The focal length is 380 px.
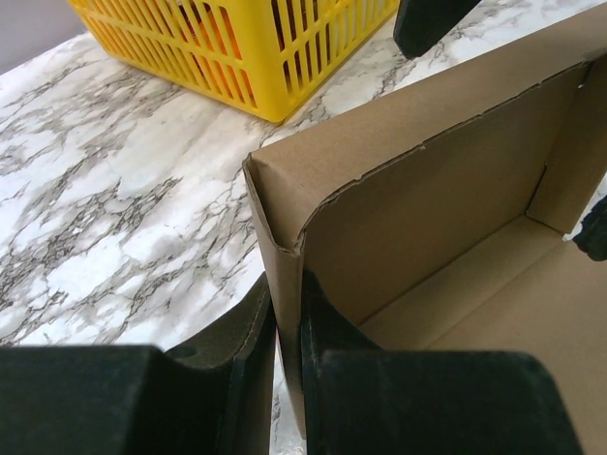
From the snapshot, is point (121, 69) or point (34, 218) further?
point (121, 69)

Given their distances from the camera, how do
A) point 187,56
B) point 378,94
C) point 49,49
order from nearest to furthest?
1. point 187,56
2. point 378,94
3. point 49,49

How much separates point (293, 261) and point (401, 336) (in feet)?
0.48

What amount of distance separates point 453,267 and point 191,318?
0.559 ft

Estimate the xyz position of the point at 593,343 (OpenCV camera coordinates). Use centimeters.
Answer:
(15.7, 6.2, 20.0)

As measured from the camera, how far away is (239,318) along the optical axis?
0.316ft

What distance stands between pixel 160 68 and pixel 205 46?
10.5 centimetres

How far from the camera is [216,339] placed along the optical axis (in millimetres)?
82

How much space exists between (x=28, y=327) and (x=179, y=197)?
5.44 inches

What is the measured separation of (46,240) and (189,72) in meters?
0.19

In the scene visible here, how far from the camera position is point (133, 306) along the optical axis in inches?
10.17

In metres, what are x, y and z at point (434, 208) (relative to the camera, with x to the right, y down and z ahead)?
(0.065, -0.009, 0.188)

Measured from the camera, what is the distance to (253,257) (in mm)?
268

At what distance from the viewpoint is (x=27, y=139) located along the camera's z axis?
380mm

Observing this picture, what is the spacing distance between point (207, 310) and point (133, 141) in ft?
0.65

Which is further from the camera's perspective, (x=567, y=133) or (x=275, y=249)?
(x=567, y=133)

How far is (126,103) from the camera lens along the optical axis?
0.39 m

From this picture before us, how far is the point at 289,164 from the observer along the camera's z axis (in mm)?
89

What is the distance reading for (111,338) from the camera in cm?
24.7

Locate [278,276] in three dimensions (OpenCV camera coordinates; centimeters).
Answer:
(-0.6, 1.1, 8.9)

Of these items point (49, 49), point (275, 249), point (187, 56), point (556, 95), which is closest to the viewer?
point (275, 249)

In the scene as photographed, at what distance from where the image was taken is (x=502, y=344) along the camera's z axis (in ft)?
0.67

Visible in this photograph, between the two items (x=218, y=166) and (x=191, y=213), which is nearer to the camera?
(x=191, y=213)
